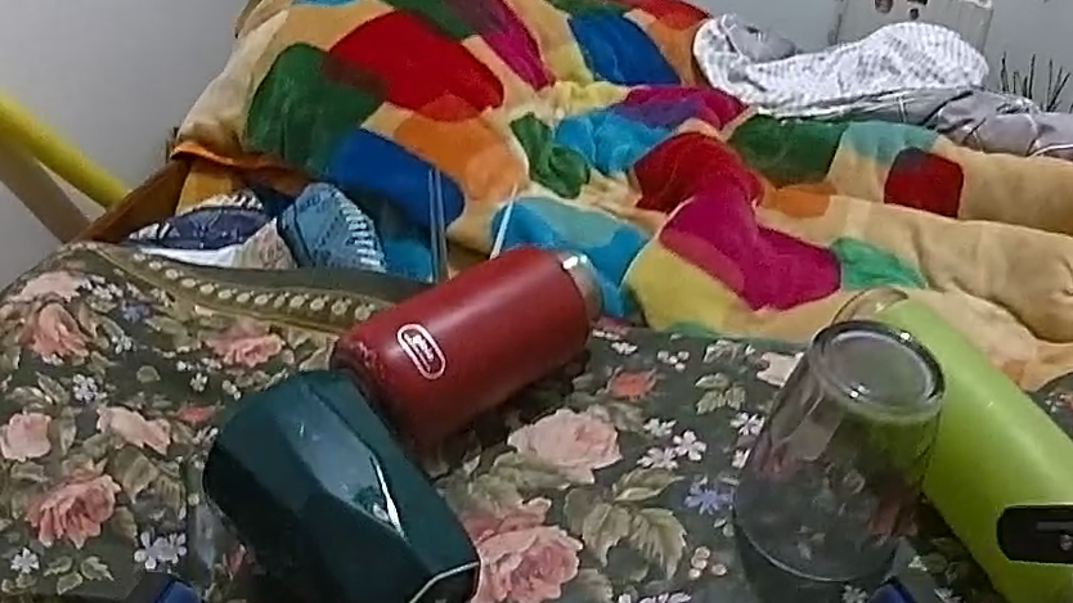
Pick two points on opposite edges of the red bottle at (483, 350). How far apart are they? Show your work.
Actual span: about 5.8 cm
Opposite edges: (440, 283), (512, 396)
Span in pixels = sqrt((512 - 440)^2 + (396 - 283)^2) = 134 px
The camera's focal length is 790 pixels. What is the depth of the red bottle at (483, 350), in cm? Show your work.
Depth = focal length * actual span / span in pixels = 790 * 5.8 / 134 = 34.2 cm
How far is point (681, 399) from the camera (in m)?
0.375
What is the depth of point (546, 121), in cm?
83.3
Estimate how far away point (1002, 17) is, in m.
1.784
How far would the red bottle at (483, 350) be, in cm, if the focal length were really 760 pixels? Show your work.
Depth = focal length * actual span / span in pixels = 760 * 5.8 / 134 = 32.9 cm
